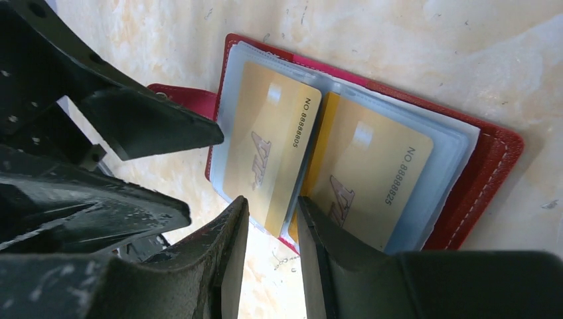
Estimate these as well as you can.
Prompt: Which direction, left or right, would you tug the small red booklet-style card holder near (x=499, y=147) to get it farther from the middle of the image?
Response: right

Prompt: If this photo were rotated 360 degrees, which side would the small red booklet-style card holder near (x=499, y=147) be on, right or left?
Response: right

